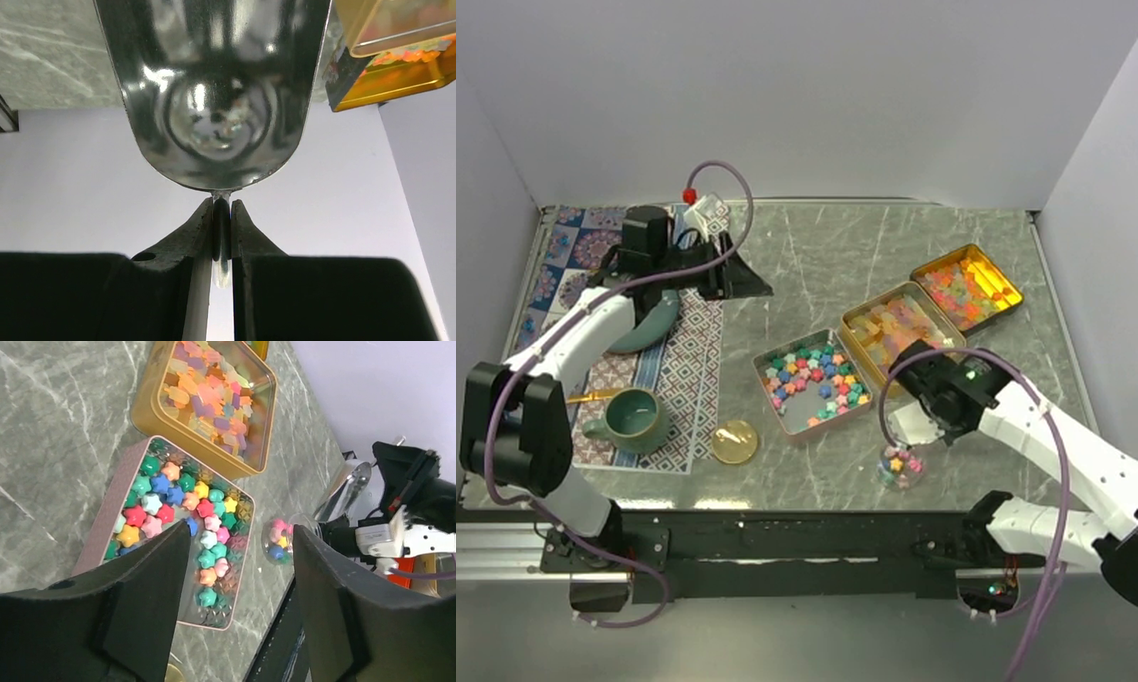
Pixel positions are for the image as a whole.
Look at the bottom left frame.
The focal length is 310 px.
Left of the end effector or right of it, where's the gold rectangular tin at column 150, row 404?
I'd say left.
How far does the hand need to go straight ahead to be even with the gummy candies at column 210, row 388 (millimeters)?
314 millimeters more.
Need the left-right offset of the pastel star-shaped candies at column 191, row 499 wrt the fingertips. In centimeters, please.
7 centimeters left to line up with the pastel star-shaped candies at column 191, row 499.
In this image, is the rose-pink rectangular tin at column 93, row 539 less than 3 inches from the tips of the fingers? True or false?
False
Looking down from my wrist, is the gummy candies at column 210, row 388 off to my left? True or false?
True
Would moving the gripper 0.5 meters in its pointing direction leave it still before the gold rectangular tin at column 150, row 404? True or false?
False
